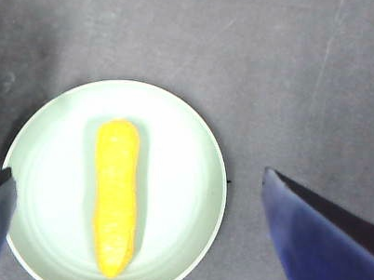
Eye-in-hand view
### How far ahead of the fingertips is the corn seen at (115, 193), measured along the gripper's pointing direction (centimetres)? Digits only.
18.2

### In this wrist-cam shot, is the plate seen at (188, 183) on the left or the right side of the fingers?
right

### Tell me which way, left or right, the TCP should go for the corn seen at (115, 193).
left

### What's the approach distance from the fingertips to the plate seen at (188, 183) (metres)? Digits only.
0.215

